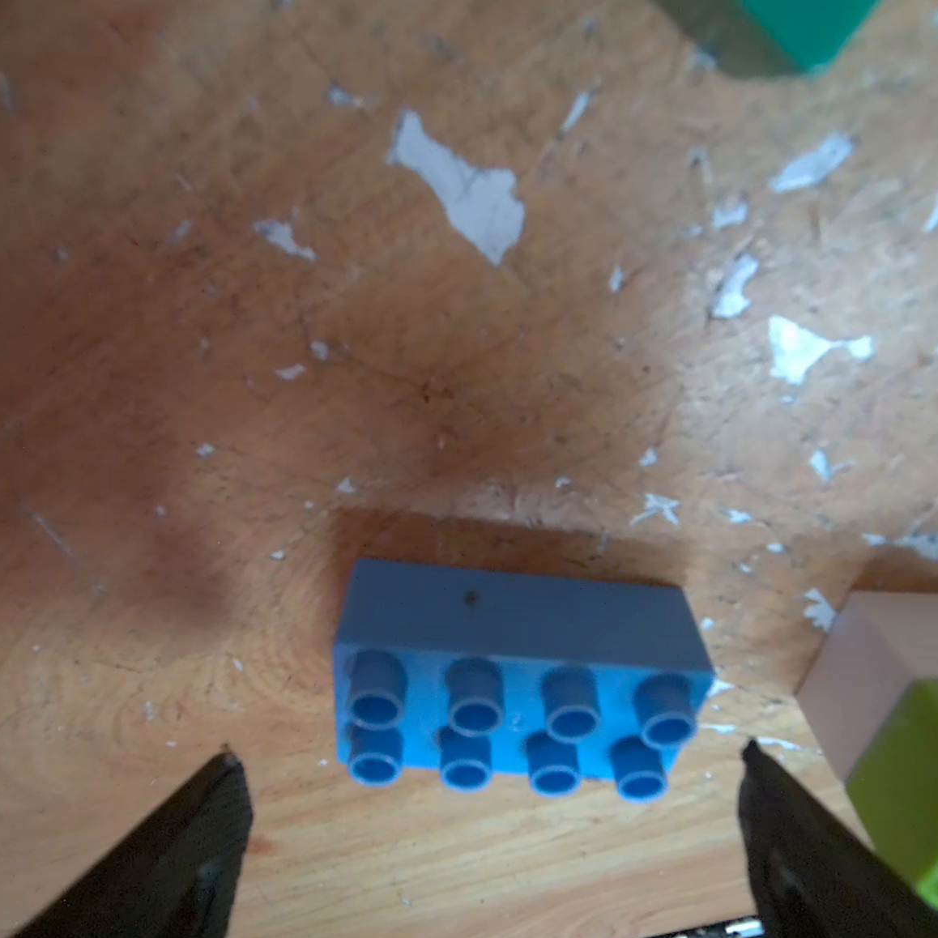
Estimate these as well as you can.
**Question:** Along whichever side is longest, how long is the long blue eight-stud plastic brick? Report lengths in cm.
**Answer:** 6.3

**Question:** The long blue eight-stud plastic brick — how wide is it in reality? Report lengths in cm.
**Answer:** 3.6

